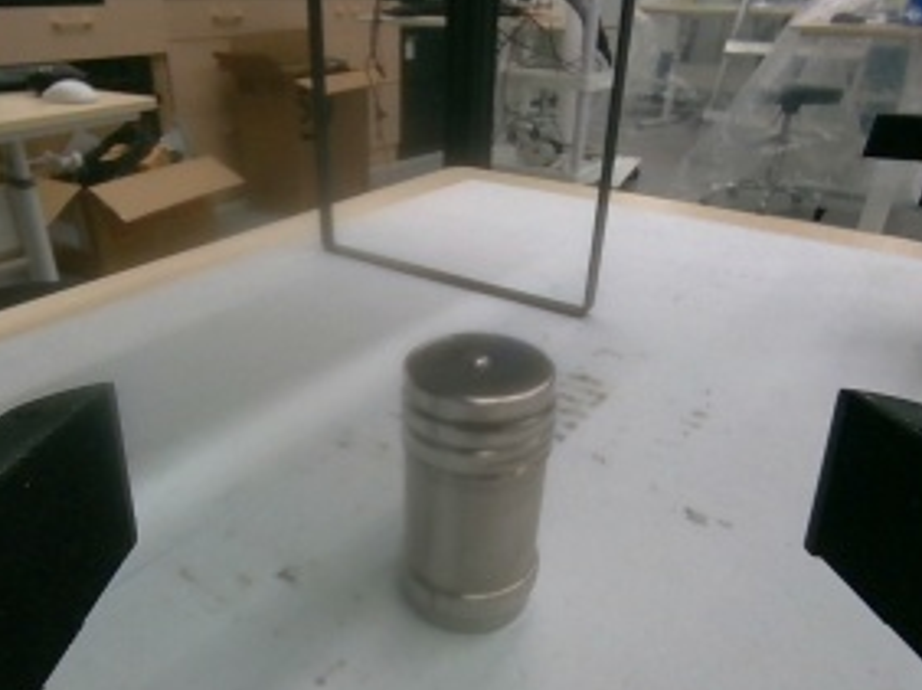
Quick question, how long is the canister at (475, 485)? roughly 86mm
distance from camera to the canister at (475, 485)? roughly 182mm
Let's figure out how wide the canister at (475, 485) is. roughly 36mm
